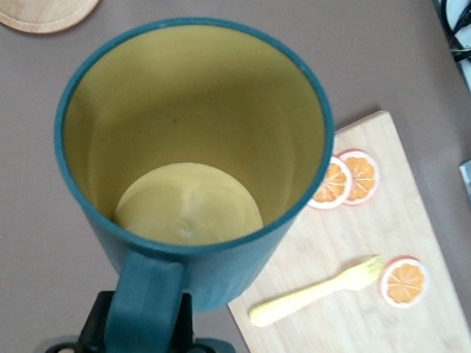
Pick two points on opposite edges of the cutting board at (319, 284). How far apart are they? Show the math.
Real span ≈ 24.3 cm
Opposite edges: (234, 317), (436, 241)
Span in the image = √((436 - 234)² + (317 - 241)²) = 216 px
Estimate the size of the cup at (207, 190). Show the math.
Real span ≈ 10.3 cm
Opposite edges: (164, 21), (235, 297)
Span in the image = √((235 - 164)² + (297 - 21)²) = 285 px
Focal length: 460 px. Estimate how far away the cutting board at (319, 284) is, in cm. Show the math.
Depth = focal length × real span / span in the image = 460 × 24.3 / 216 = 51.8 cm
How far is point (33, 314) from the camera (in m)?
0.493
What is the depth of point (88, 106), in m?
0.161
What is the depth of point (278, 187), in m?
0.188
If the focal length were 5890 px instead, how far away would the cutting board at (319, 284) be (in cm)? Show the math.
Depth = focal length × real span / span in the image = 5890 × 24.3 / 216 = 662.6 cm
